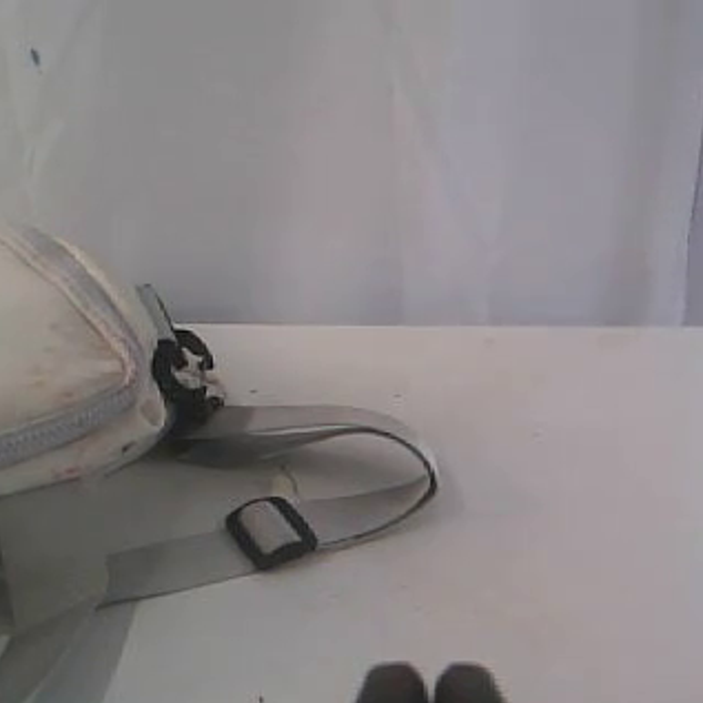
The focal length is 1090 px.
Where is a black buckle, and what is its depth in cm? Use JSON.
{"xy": [265, 526], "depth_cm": 50.5}
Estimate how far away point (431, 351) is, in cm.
71.5
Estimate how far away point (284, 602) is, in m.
0.469
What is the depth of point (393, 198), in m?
0.752
